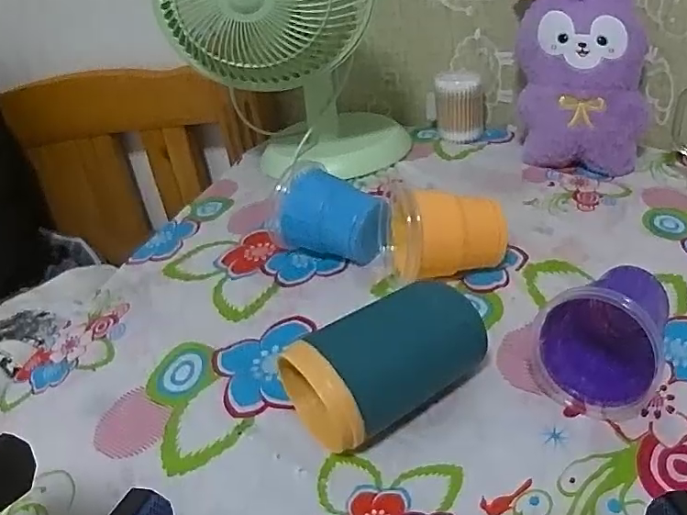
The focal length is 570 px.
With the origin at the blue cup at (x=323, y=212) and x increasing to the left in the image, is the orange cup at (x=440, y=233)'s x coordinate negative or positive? Negative.
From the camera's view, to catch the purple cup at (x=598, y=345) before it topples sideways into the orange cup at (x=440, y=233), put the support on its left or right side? Left.
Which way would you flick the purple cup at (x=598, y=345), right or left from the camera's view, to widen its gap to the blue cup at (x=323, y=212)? Right.
